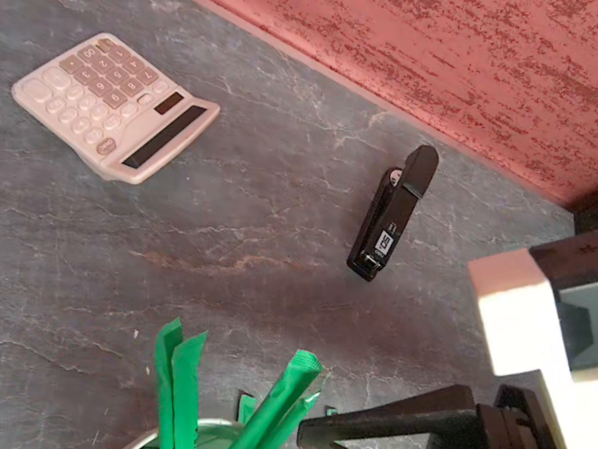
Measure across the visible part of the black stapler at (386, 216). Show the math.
True size ~ 15.0 cm
Edges: (356, 272), (425, 145)
Size in the image = sqrt((425 - 356)**2 + (272 - 145)**2) = 145 px
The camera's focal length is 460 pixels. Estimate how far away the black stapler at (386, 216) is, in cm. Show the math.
Distance from the camera = focal length * true size / size in the image = 460 * 15.0 / 145 = 47.6 cm
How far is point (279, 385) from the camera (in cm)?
19.0
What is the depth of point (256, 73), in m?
0.52
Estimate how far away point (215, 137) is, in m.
0.47
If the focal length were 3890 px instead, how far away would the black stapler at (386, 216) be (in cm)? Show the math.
Distance from the camera = focal length * true size / size in the image = 3890 * 15.0 / 145 = 402.4 cm
